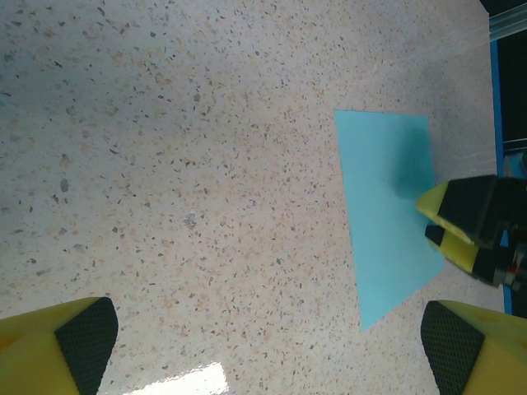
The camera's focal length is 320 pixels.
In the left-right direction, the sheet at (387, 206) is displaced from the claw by 120 millimetres to the right.
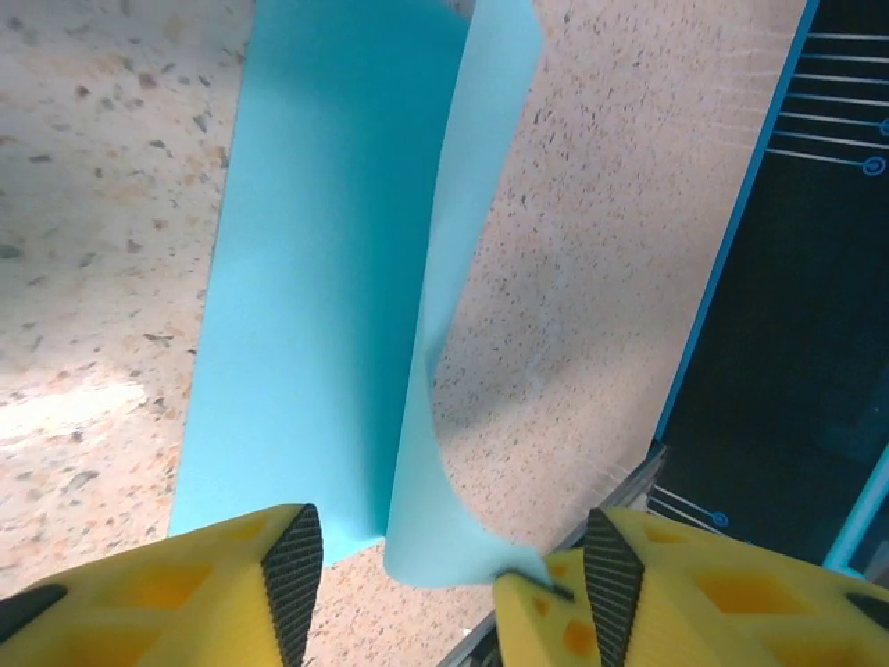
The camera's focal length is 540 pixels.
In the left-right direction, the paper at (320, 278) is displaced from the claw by 38 millimetres to the left.
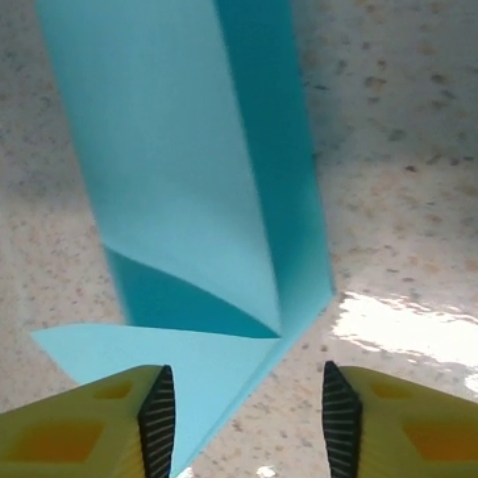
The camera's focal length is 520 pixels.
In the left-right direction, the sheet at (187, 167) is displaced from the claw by 19 millimetres to the left.
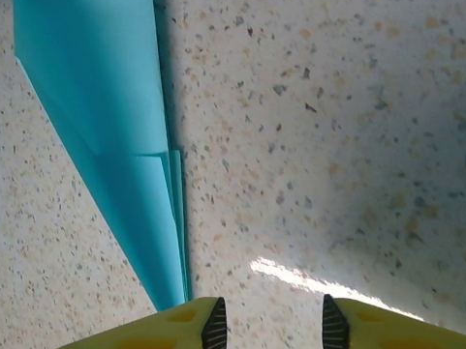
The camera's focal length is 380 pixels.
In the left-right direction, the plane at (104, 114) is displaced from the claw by 71 millimetres to the left.
